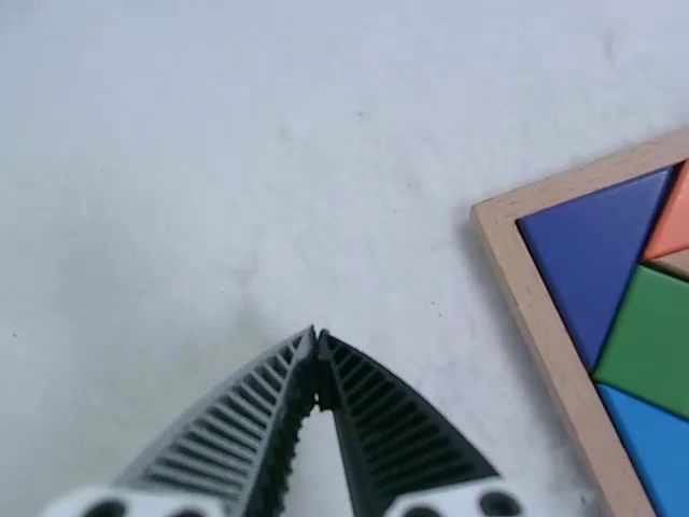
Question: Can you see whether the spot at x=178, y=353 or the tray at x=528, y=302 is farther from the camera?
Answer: The spot at x=178, y=353

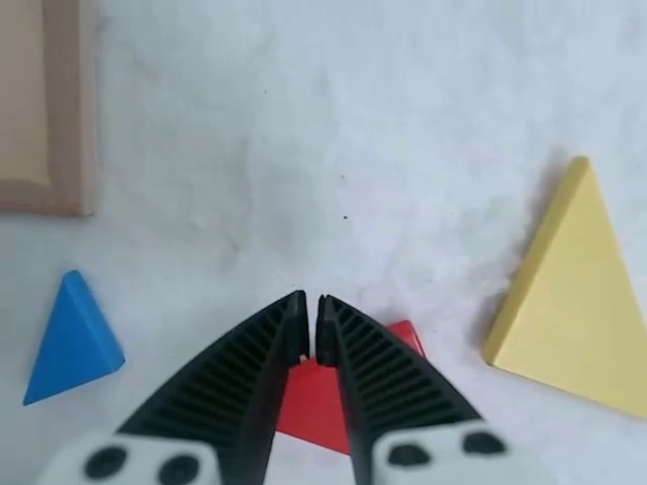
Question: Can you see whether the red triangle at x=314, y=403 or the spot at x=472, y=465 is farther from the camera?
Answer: The red triangle at x=314, y=403

